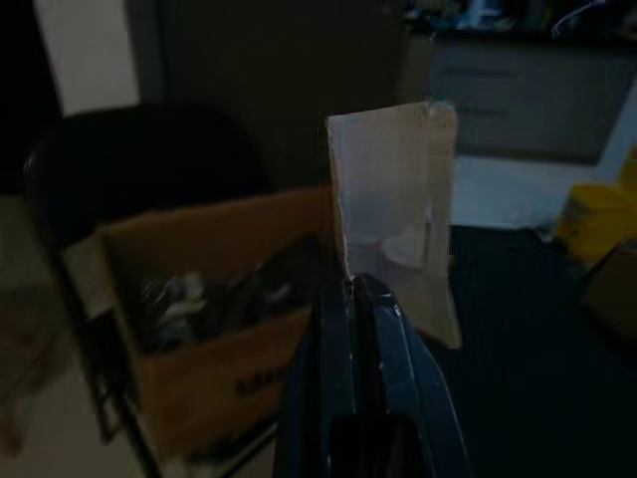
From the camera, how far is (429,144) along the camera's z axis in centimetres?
14.0

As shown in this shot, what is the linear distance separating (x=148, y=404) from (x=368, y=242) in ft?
1.21

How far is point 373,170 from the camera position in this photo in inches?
5.52

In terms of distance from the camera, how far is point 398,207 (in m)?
0.14

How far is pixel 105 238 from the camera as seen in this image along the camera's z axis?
561mm

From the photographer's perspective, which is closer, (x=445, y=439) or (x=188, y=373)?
(x=445, y=439)

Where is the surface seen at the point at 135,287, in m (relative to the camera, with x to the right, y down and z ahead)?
(-0.283, 0.073, 0.613)

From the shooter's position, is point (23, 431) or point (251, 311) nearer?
point (251, 311)

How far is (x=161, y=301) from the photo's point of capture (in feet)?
1.99

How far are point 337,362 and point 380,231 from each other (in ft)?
0.25

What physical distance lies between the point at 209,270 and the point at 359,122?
0.60 m

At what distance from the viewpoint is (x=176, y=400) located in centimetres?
40.6

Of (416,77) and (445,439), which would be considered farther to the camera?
(416,77)

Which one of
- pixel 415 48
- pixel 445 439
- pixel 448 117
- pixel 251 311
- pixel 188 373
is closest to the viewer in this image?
pixel 445 439

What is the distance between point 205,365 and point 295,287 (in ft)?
0.51

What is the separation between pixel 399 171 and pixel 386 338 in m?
0.08

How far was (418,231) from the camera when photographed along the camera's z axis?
0.476 feet

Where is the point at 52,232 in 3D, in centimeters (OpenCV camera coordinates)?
(-35.6, -0.9, 53.0)

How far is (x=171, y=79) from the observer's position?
0.77 m

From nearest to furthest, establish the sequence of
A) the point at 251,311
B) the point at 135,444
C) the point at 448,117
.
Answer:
the point at 448,117 < the point at 251,311 < the point at 135,444

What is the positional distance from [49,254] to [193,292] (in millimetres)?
196

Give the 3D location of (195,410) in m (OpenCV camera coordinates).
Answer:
(-0.135, 0.182, 0.429)

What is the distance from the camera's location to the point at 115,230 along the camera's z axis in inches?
22.42
